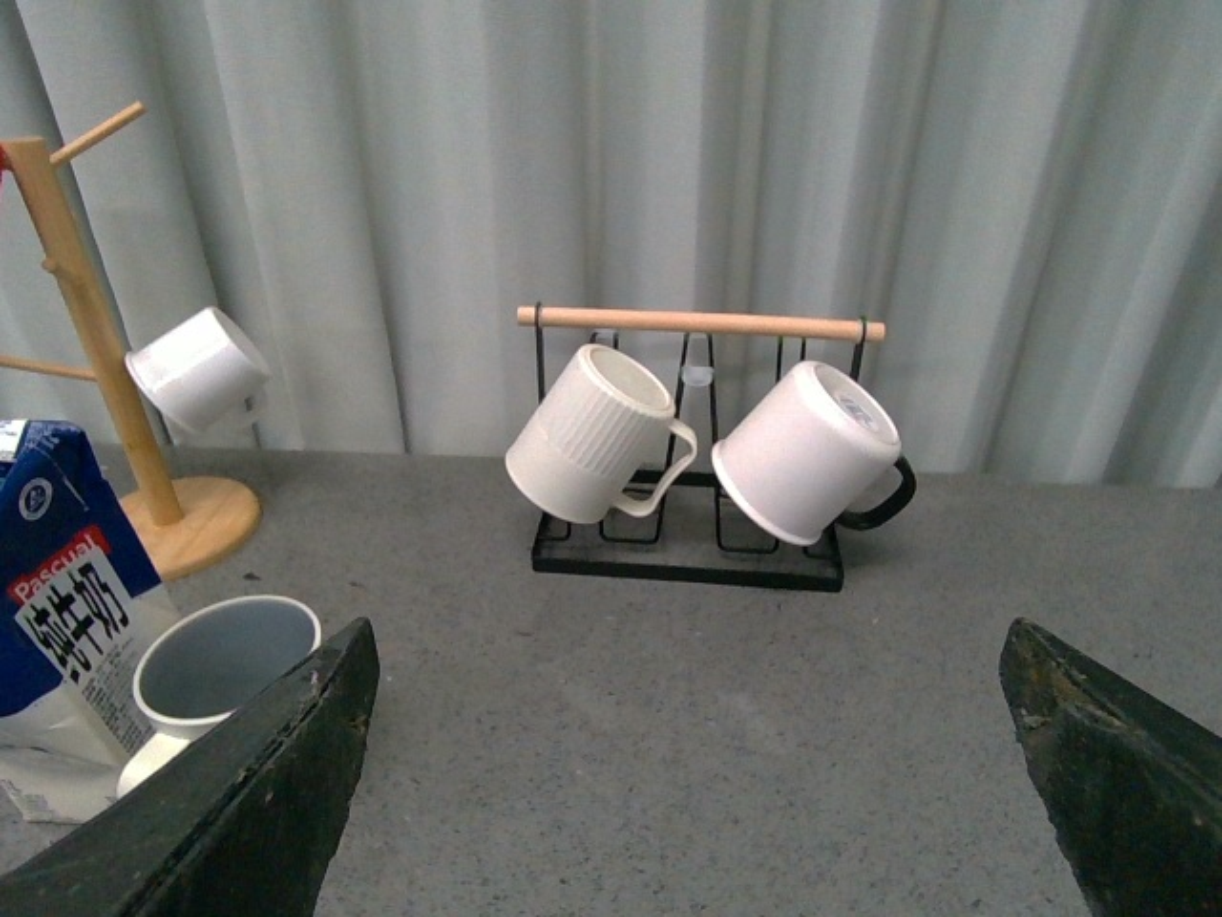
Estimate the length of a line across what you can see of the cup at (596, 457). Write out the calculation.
True span ≈ 11.6 cm
Endpoints: (555, 516), (655, 376)
Span in pixels = sqrt((655 - 555)^2 + (516 - 376)^2) = 172 px
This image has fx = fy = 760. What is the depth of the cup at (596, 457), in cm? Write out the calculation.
Distance = focal length * true span / span in pixels = 760 * 11.6 / 172 = 51.3 cm
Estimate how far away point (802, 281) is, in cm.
62.5
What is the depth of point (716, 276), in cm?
62.5
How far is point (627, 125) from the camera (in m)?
0.567
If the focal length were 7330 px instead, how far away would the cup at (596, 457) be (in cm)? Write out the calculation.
Distance = focal length * true span / span in pixels = 7330 * 11.6 / 172 = 494.3 cm
